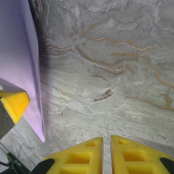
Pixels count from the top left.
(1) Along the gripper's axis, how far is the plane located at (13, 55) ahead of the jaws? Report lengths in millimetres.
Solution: 97 millimetres
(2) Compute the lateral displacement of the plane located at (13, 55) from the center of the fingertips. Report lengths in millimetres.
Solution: left by 108 millimetres
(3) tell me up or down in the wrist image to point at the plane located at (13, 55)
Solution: up
